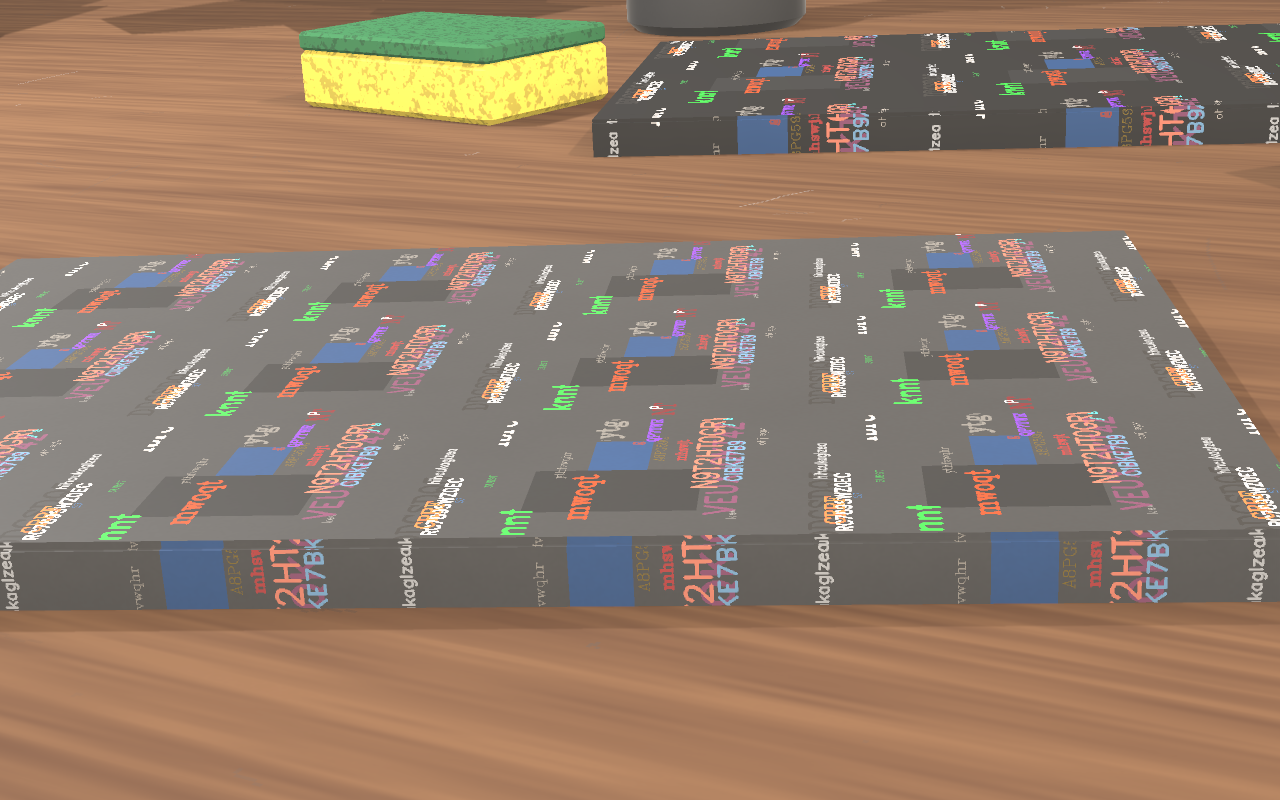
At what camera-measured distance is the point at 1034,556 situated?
0.241 meters

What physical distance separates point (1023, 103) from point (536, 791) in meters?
0.369

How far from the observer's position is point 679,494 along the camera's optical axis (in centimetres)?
25.9

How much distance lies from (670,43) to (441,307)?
0.346 m

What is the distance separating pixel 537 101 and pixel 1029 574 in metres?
0.396

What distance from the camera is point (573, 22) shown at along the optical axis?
2.078ft

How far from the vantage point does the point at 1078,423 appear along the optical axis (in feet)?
0.916

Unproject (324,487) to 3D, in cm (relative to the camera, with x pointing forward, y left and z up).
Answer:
(26.9, 4.5, -1.2)

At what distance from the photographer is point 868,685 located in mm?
224

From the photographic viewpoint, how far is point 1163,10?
784 millimetres

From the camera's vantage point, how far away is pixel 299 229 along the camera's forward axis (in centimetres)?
47.0

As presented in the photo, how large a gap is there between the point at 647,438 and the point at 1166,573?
0.080m

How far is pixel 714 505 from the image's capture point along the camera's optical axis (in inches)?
10.04

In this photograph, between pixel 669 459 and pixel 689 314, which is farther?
pixel 689 314

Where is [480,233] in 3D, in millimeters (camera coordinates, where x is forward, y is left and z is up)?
(457, 39, 40)

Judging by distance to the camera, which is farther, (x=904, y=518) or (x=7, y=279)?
(x=7, y=279)

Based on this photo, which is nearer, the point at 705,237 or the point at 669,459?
the point at 669,459

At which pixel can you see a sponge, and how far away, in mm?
(455, 66), 600 mm
